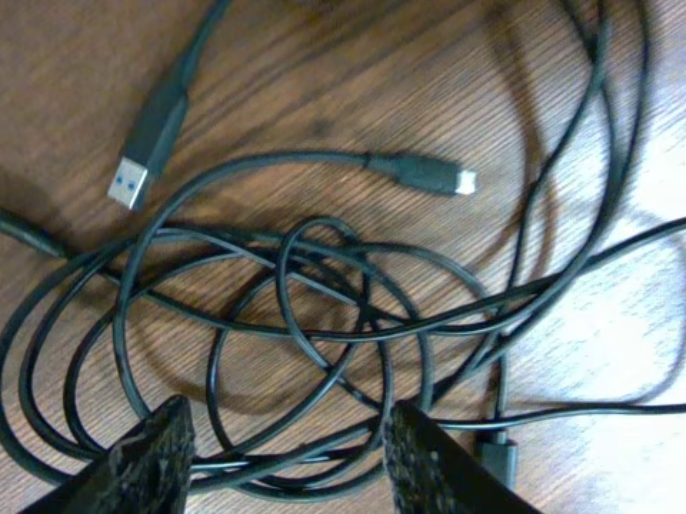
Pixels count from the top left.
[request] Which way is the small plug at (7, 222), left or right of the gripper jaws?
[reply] Left, judging by the image.
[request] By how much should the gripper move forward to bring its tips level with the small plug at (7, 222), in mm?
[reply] That'd be 61 mm.
